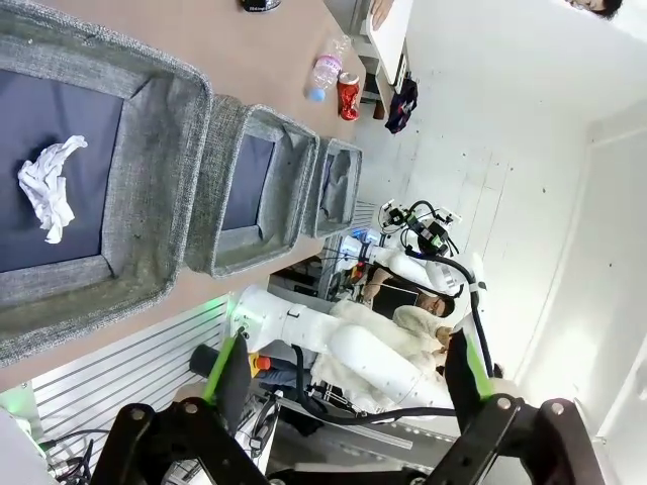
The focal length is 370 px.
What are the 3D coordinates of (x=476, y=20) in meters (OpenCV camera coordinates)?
(1.044, -1.580, 2.055)

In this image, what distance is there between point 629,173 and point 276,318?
295.1 centimetres

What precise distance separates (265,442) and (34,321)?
3.782 feet

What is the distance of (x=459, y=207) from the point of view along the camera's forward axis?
11.832 feet

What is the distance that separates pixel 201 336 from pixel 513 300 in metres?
3.491

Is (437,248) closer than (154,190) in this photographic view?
No

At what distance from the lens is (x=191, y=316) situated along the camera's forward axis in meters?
0.797

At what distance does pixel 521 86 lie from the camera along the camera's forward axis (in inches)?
112.86

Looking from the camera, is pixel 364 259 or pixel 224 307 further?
pixel 364 259

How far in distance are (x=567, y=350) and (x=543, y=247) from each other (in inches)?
47.44

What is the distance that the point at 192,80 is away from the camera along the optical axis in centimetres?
29.9

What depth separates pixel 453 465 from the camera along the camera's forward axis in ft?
0.240

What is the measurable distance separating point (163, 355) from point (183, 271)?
1.087 feet

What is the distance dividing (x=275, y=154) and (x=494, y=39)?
249.9cm

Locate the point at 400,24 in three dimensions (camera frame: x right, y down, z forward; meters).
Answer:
(0.321, -0.964, 1.360)

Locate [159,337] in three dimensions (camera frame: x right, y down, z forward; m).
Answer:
(-0.348, 0.187, 0.693)

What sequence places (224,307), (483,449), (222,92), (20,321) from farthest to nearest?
(224,307) → (222,92) → (20,321) → (483,449)

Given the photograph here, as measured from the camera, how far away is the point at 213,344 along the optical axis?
934 millimetres

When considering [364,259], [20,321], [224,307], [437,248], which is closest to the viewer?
[20,321]

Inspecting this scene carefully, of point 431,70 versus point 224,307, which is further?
point 431,70

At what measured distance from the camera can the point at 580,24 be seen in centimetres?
152.0

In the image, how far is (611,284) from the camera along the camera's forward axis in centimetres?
215.7

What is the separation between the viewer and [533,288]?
340.0cm
